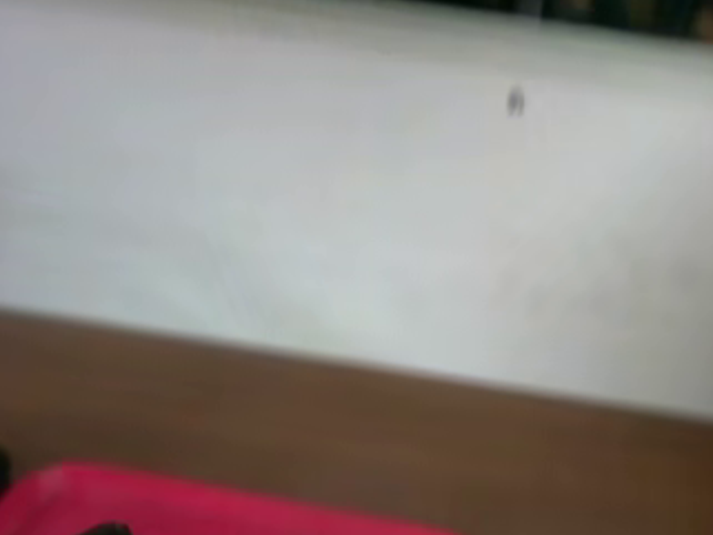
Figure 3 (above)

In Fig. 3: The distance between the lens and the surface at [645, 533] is 64.6 cm.
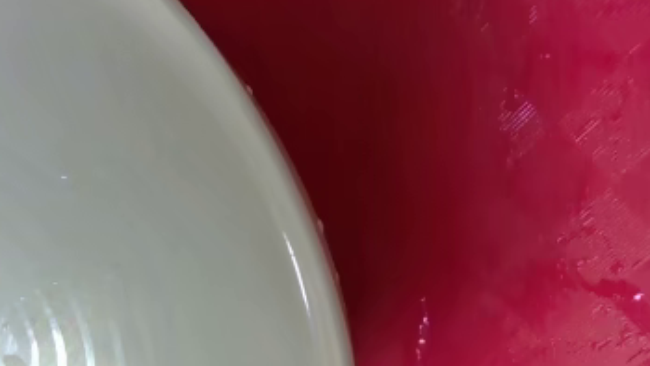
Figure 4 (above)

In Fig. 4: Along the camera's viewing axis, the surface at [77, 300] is 12.3 cm out.
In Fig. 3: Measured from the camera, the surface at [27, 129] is 80.4 cm away.
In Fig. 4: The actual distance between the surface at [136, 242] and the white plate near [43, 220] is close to 2.1 cm.
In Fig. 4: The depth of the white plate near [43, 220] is 12.1 cm.
